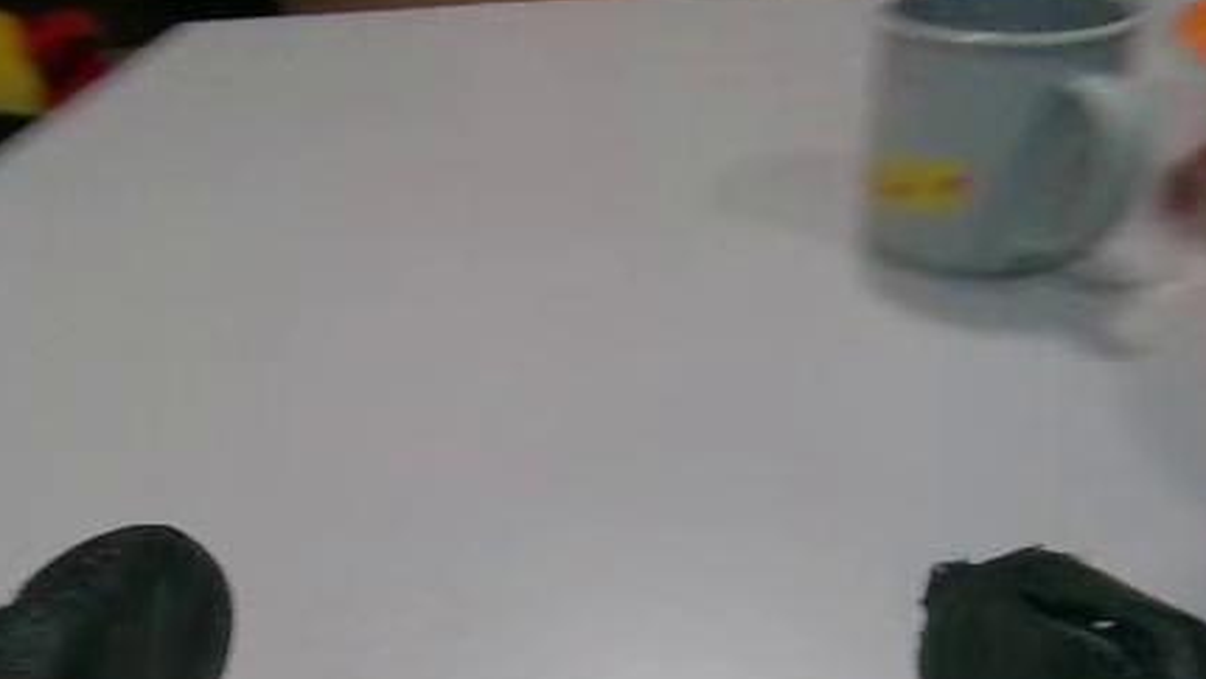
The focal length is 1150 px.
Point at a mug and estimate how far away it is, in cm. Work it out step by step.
Position in the image: (1013, 116)
Edge pixels: (873, 127), (1145, 127)
Size in the image = 1145 - 873 = 272 px
Real size ~ 8.2 cm
Distance = focal length * real size / size in the image = 1150 * 8.2 / 272 = 34.7 cm
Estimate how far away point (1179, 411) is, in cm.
32.2
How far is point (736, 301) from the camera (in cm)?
40.3
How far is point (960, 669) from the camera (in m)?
0.094
